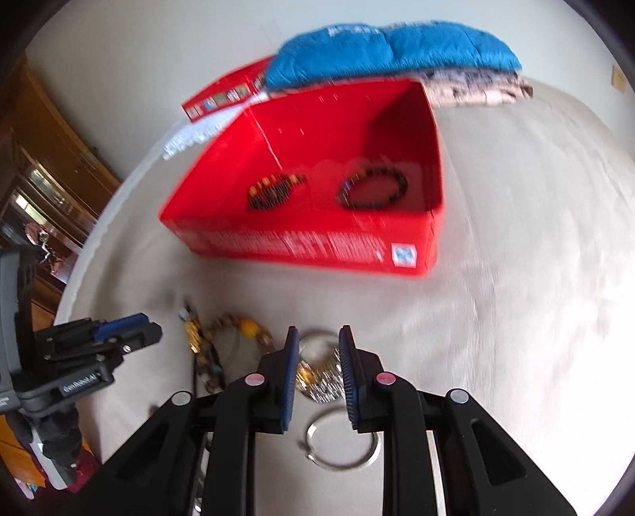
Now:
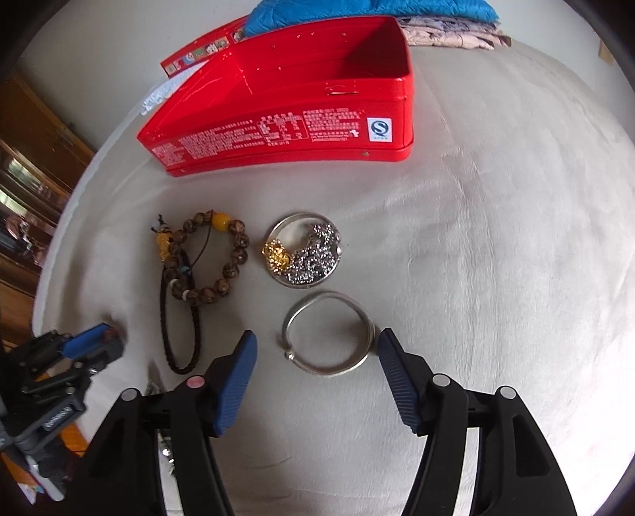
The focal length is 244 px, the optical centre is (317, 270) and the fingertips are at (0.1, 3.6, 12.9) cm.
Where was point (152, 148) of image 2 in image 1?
[174, 231]
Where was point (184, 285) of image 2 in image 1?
[216, 384]
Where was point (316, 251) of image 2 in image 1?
[335, 376]
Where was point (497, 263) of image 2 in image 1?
[495, 385]
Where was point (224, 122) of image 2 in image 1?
[248, 229]
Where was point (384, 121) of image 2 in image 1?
[409, 248]
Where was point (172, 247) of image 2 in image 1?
[202, 343]
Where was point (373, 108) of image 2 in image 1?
[398, 237]
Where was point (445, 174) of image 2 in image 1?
[462, 292]
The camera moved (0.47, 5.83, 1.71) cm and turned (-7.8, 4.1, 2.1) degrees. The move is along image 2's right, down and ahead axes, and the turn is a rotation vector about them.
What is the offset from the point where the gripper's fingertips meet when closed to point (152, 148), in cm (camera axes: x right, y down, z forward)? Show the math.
In image 1: (174, 231)
Lens distortion: too large to triangulate
Depth ≈ 17.5 cm
Right of the camera ≈ -16.0 cm
Down from the camera ≈ -11.8 cm
Offset = (right, down, depth) - fingertips = (-16.0, -11.8, 17.5) - (0.1, 3.6, 12.9) = (-16.1, -15.4, 4.6) cm
Would the fingertips close on that exact spot? no
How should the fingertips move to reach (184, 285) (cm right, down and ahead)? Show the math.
In image 1: (216, 384)
Lens distortion: too large to triangulate
Depth ≈ 15.0 cm
Right of the camera ≈ -9.1 cm
Down from the camera ≈ 1.1 cm
Offset = (right, down, depth) - fingertips = (-9.1, 1.1, 15.0) - (0.1, 3.6, 12.9) = (-9.2, -2.5, 2.1) cm
Would the fingertips close on that exact spot? no
